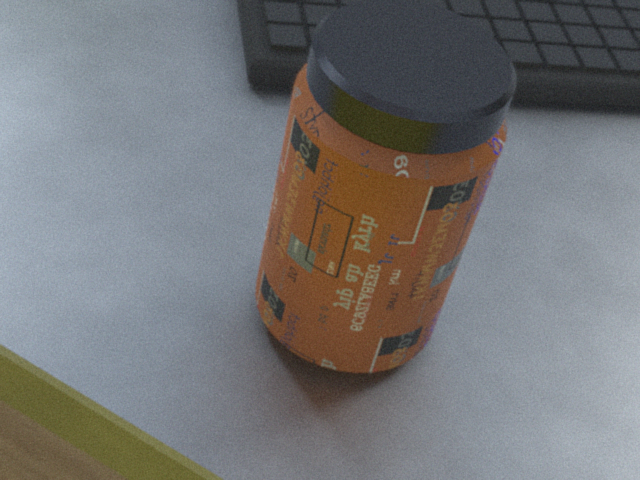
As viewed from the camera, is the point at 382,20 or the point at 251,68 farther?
the point at 251,68

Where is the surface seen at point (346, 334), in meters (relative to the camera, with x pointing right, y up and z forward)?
(0.009, -0.031, 0.342)

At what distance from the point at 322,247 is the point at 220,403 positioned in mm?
65

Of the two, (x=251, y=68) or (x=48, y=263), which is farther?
(x=251, y=68)

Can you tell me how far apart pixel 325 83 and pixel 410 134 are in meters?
0.028

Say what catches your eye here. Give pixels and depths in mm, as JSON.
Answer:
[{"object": "jar", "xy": [380, 180], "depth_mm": 297}]

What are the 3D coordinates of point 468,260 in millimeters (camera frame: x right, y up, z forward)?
(59, -8, 414)

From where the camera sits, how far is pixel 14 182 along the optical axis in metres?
0.401

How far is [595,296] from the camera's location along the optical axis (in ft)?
1.352

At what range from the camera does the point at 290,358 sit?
0.363 m

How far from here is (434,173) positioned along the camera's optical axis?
0.973 feet

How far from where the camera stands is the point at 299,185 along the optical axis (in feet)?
1.039

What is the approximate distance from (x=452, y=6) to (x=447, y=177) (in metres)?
0.243

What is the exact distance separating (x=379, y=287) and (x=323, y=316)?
0.079 feet

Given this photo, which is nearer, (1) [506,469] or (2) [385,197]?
(2) [385,197]

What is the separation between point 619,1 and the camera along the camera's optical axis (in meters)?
0.552

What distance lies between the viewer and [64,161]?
41.4 cm

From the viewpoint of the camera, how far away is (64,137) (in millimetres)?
424
